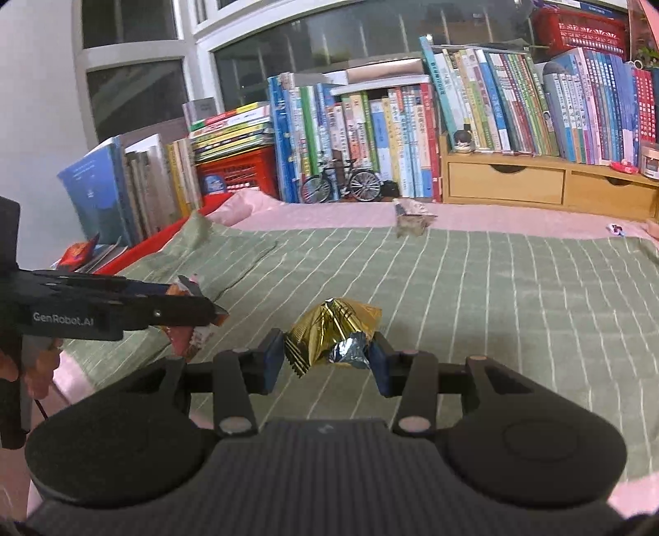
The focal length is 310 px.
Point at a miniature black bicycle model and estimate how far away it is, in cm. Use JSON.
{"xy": [362, 183], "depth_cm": 61.3}
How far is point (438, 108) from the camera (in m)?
0.494
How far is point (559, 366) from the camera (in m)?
0.179
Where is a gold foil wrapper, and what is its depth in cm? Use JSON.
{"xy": [333, 320], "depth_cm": 13.2}
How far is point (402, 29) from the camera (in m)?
0.629
